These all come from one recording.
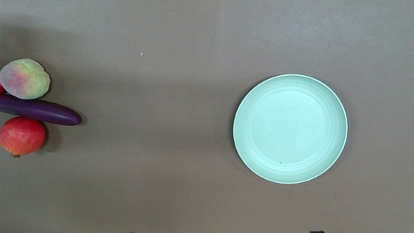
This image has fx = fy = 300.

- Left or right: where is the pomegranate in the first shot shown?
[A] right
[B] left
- B
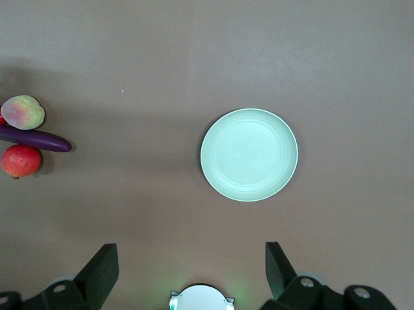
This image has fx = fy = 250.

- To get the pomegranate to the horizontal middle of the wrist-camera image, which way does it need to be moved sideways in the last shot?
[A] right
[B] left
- A
